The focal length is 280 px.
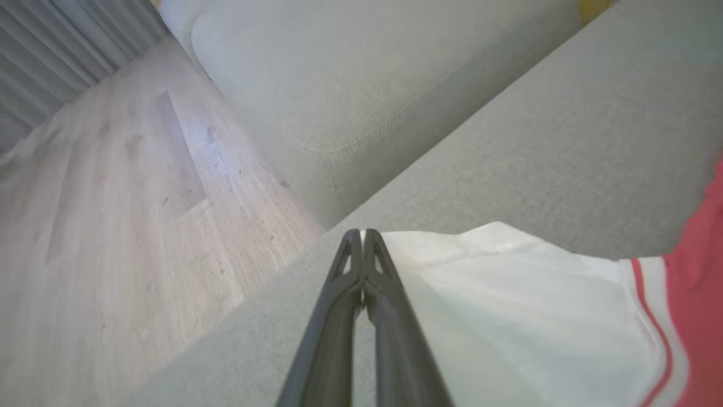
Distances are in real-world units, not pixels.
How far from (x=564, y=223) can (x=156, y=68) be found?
269.0 centimetres

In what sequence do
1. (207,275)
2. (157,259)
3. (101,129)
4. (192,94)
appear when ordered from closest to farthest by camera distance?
(207,275), (157,259), (192,94), (101,129)

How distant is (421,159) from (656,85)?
202mm

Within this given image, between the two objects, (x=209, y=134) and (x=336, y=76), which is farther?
(x=209, y=134)

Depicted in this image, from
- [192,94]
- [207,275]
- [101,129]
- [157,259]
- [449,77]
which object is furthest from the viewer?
[101,129]

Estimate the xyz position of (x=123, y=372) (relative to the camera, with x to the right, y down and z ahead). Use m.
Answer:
(-0.595, 0.394, 0.656)

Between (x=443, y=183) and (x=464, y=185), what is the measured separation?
0.060ft

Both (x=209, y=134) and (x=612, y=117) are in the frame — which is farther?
(x=209, y=134)

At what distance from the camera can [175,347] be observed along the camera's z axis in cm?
64.2

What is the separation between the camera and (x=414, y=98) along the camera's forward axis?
0.366 m

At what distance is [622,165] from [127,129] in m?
2.032

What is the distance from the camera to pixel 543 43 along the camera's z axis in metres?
0.411

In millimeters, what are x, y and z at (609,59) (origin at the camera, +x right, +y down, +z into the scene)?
(240, -152, 254)

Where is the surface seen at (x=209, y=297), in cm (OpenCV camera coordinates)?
(-39.3, 21.1, 70.5)

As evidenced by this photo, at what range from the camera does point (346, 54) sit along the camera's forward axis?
0.427 metres

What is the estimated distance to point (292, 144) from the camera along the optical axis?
15.98 inches

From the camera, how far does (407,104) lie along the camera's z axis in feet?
1.197

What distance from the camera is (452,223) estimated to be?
0.676ft

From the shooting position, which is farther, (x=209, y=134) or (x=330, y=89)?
(x=209, y=134)

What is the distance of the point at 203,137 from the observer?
46.10 inches

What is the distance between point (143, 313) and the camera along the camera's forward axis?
739 mm

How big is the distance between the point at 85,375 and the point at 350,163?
0.932 meters

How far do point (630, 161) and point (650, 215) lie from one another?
0.046 metres
